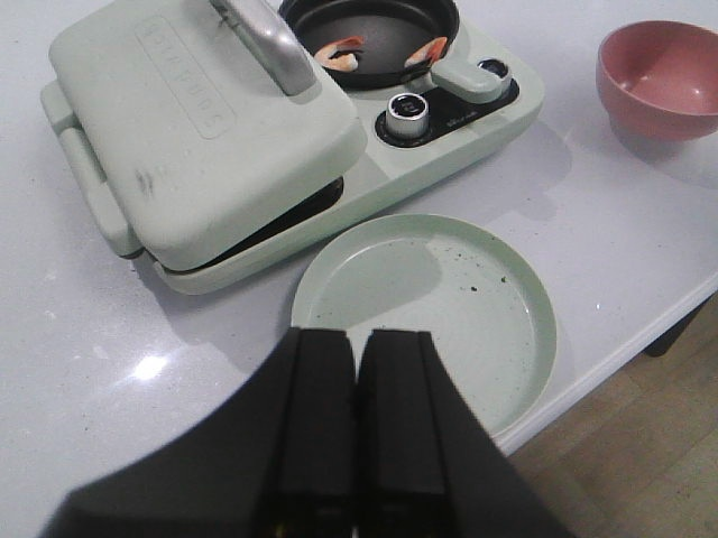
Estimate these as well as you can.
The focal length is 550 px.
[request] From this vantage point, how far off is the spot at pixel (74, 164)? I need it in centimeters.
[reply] 40.4
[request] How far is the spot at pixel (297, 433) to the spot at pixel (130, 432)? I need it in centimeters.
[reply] 32.9
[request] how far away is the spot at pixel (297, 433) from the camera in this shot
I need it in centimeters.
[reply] 8.2
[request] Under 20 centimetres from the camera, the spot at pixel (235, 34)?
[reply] no
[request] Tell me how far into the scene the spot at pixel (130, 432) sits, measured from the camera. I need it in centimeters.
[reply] 36.3
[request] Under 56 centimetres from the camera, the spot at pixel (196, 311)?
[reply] yes
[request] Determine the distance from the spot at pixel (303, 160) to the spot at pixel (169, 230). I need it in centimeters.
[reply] 9.2
